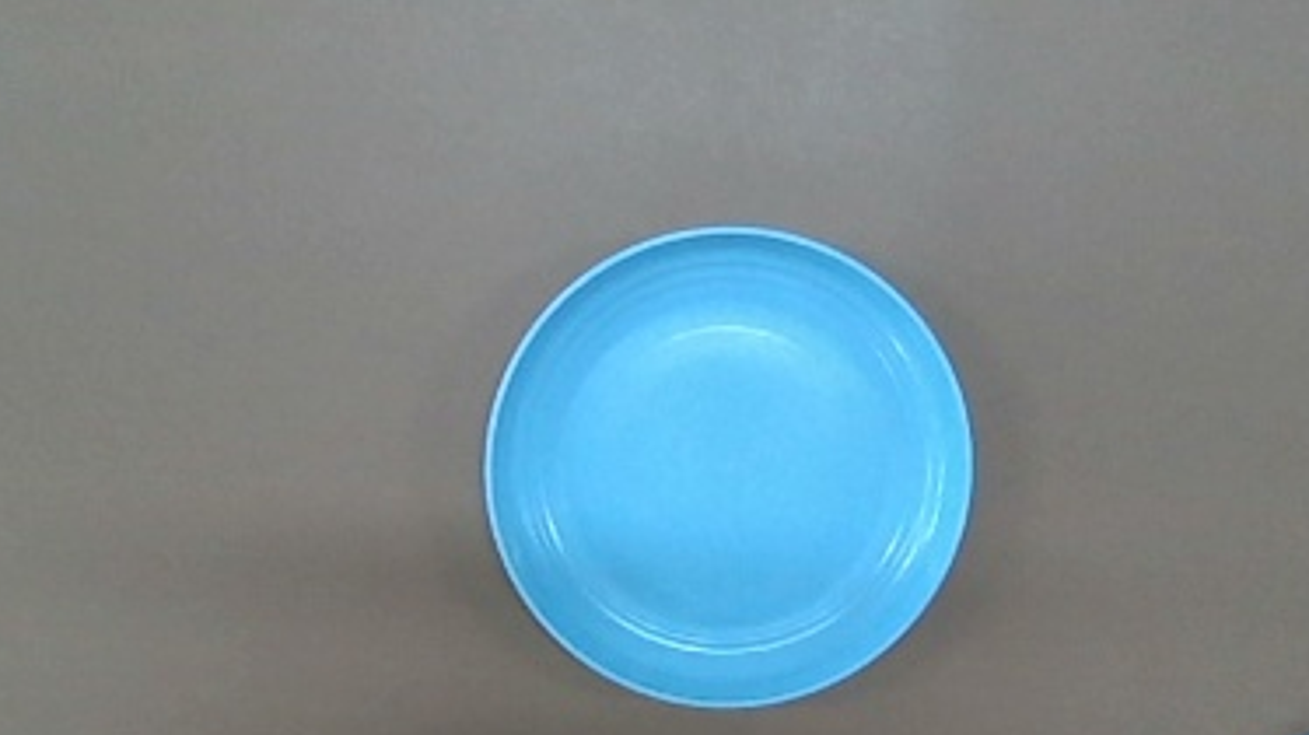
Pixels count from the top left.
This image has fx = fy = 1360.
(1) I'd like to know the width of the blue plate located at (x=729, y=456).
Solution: 19.6 centimetres.
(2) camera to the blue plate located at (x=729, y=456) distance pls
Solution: 56.8 centimetres.
